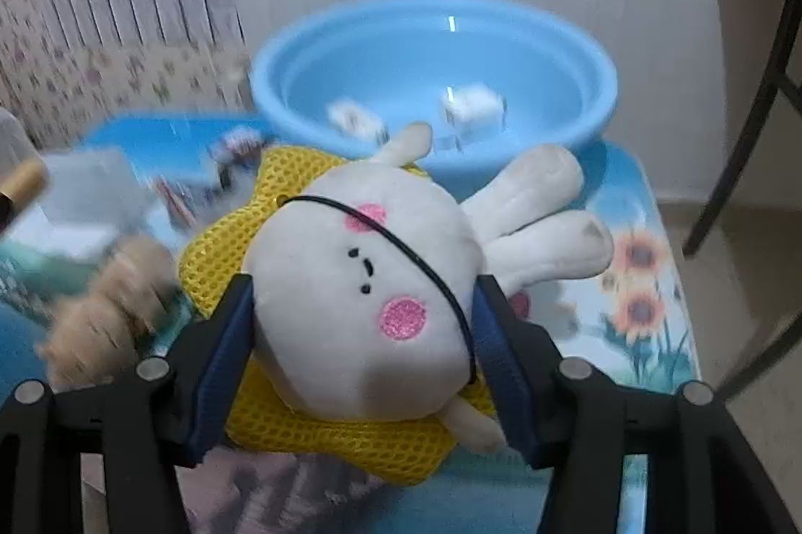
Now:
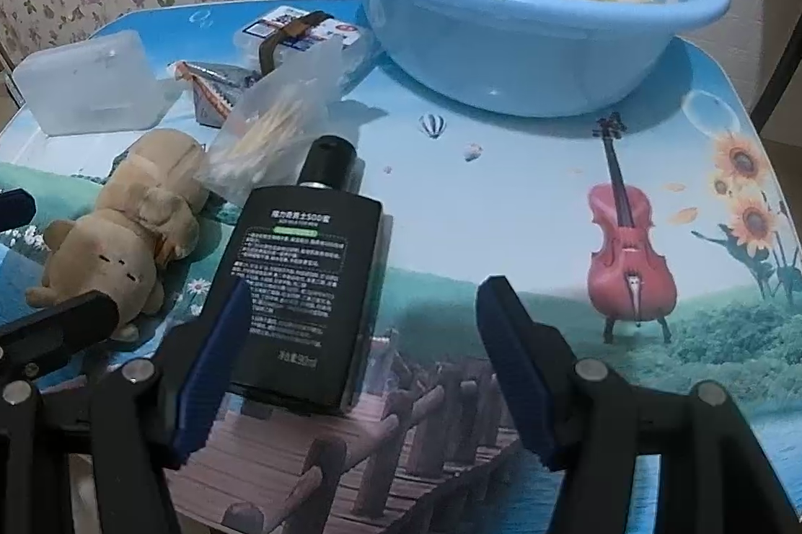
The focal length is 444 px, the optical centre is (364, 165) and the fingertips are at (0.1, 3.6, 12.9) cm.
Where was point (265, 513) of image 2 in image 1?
[197, 516]
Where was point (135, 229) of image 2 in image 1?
[117, 311]
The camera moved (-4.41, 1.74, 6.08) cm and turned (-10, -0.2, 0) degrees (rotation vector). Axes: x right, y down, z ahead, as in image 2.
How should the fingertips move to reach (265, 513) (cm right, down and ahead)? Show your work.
Same point in image 1: (197, 516)
Lens distortion: too large to triangulate
Depth ≈ 11.6 cm
Right of the camera ≈ -3.4 cm
Down from the camera ≈ 12.1 cm
From the fingertips = (right, down, depth) − fingertips = (-3.4, 12.1, 11.6) − (0.1, 3.6, 12.9) = (-3.5, 8.5, -1.3) cm
Between the fingers? no
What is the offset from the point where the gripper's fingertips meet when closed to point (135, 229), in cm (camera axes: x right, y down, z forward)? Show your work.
Same point in image 1: (117, 311)
Lens distortion: too large to triangulate
Depth ≈ 16.1 cm
Right of the camera ≈ -9.2 cm
Down from the camera ≈ 2.6 cm
From the fingertips = (right, down, depth) − fingertips = (-9.2, 2.6, 16.1) − (0.1, 3.6, 12.9) = (-9.3, -1.0, 3.2) cm
Between the fingers? no
